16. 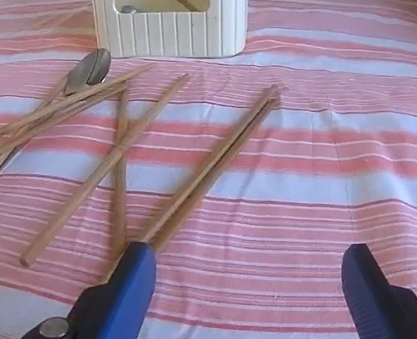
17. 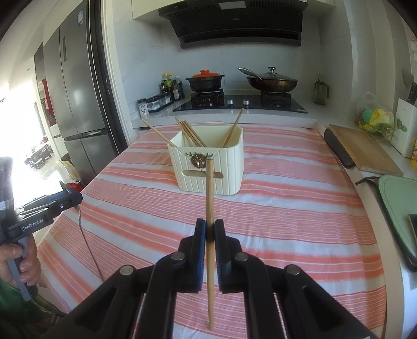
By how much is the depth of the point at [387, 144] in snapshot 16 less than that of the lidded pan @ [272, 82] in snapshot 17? 0.504 metres.
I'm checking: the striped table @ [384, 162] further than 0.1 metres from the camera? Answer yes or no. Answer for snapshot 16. Yes.
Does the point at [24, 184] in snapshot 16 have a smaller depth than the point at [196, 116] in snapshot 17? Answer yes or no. Yes.
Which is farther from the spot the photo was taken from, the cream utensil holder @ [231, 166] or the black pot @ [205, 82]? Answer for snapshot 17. The black pot.
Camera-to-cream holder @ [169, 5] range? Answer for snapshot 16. 0.365 metres.
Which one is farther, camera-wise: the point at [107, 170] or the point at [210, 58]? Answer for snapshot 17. The point at [210, 58].
